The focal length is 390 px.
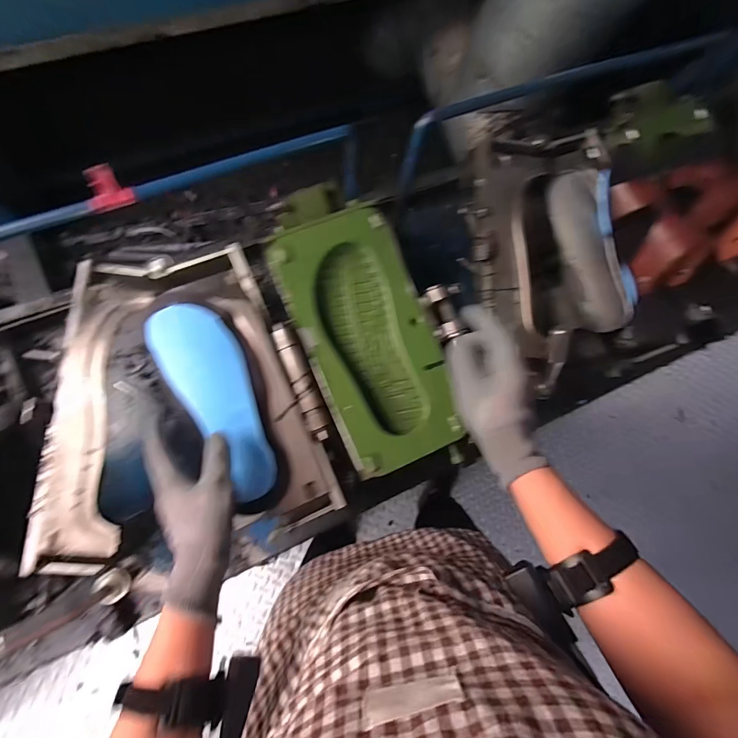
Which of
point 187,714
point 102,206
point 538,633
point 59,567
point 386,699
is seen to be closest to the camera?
point 386,699

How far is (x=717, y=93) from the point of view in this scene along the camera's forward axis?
0.686 metres

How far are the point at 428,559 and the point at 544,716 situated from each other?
0.255 meters

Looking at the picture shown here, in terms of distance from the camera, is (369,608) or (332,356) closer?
(369,608)

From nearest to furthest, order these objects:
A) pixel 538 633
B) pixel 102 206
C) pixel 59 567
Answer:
pixel 538 633
pixel 102 206
pixel 59 567

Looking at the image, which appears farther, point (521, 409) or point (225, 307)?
point (225, 307)

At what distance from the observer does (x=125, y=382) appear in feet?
1.981

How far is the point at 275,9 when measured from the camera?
0.850 metres

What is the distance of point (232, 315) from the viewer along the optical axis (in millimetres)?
490

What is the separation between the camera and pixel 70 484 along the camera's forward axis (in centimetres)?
45.6

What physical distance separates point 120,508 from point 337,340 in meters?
0.426

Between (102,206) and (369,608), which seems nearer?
(369,608)

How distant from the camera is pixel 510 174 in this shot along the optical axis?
0.583 metres

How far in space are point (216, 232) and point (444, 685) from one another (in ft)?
4.635

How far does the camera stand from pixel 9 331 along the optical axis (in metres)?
0.577

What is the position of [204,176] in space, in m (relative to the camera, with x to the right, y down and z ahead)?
(-0.200, -0.234, 0.470)

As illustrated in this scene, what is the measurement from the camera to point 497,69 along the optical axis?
928 millimetres

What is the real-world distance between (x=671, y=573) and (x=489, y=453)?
2499 millimetres

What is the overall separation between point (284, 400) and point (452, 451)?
0.238 meters

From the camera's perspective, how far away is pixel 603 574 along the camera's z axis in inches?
12.99

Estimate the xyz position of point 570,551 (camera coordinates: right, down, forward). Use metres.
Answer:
(0.180, 0.164, 0.346)

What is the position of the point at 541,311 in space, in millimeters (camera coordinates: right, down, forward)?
(315, -106, 707)

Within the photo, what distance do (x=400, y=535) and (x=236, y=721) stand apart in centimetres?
36.2
